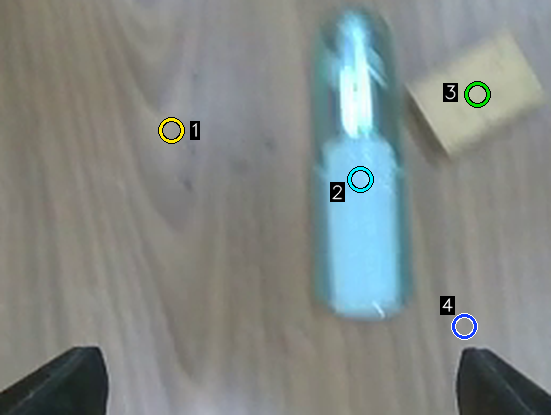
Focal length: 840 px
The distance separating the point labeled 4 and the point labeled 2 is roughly 55 mm.
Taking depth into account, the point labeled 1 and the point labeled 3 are 89 mm apart.
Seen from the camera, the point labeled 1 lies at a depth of 248 mm.
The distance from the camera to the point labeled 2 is 231 mm.
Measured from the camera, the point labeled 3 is 233 mm away.
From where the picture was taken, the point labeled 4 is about 242 mm away.
